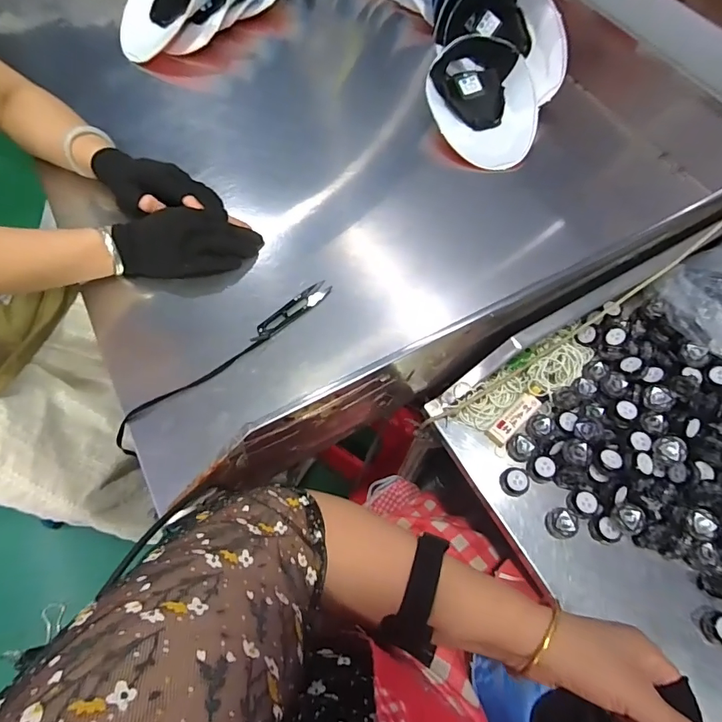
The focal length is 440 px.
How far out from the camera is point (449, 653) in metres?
0.37

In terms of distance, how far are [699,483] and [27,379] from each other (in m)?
0.89

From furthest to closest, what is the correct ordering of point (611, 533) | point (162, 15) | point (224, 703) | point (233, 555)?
point (162, 15), point (611, 533), point (233, 555), point (224, 703)

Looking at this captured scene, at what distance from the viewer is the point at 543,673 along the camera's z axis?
29.8 centimetres

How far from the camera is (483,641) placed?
0.31 metres

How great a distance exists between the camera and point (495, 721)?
33.8 cm

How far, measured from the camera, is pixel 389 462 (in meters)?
0.98

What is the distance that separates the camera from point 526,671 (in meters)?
0.30

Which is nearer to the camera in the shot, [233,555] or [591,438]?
[233,555]

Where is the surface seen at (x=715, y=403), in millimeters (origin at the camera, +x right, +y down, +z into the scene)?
(357, 43, 441)

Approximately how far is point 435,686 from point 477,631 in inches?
3.15

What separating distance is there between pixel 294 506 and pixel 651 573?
35.3 cm

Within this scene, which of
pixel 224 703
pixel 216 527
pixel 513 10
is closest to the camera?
pixel 224 703

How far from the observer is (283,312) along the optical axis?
0.51 metres

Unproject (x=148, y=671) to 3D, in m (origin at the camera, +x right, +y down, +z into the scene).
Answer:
(-0.075, 0.109, 0.155)

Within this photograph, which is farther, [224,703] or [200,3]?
[200,3]

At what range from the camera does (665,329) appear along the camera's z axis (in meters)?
0.49

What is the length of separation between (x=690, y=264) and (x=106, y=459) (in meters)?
0.86

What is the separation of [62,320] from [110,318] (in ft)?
0.86

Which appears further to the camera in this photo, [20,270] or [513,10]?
[513,10]

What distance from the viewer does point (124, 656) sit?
158mm

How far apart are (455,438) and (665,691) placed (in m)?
0.25

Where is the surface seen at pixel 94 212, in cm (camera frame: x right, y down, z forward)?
(-39.7, -22.1, 65.4)
